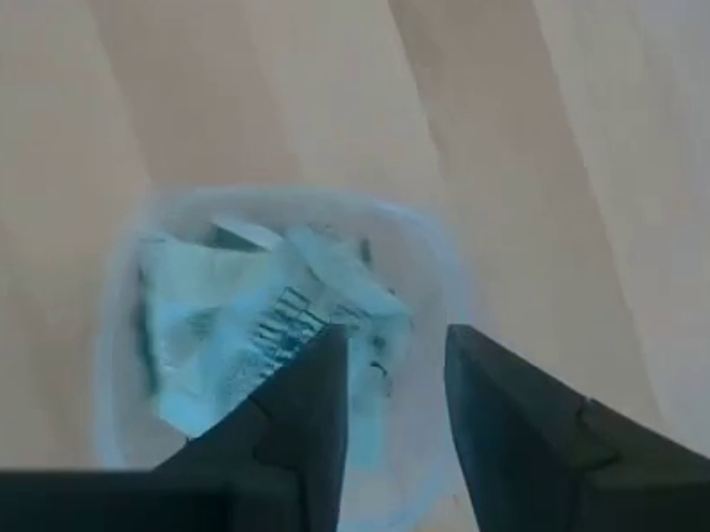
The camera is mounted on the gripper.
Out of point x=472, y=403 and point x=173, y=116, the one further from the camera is point x=173, y=116.
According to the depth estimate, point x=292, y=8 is eighteen centimetres from the camera.
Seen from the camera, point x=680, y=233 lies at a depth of twenty centimetres.
